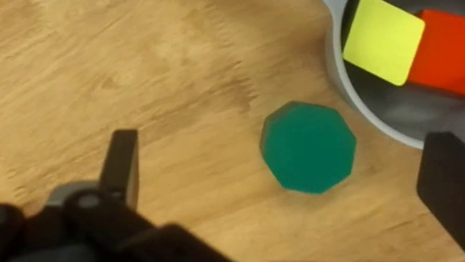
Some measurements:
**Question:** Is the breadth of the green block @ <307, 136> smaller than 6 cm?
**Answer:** Yep

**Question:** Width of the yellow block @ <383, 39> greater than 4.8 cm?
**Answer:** Nope

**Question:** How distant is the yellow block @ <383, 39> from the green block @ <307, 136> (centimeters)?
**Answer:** 5.1

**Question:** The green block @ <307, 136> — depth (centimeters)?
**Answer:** 22.4

